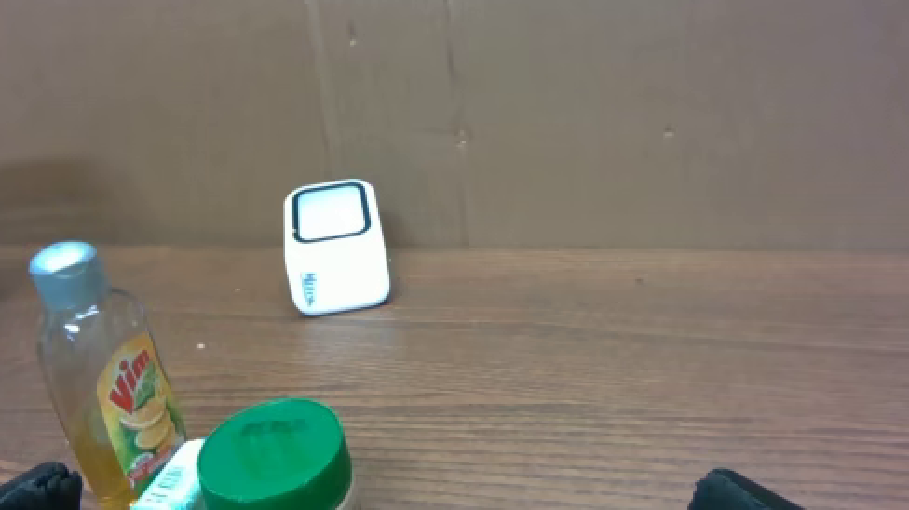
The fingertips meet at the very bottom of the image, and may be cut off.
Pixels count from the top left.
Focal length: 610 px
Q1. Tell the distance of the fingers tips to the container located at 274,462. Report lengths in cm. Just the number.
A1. 17.7

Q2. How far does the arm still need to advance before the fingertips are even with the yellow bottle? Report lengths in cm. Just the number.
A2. 17.8

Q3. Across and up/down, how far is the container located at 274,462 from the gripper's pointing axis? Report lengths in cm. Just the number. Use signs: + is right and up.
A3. (-5.6, -10.8)

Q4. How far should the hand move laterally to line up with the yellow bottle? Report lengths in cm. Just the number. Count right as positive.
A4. -15.1

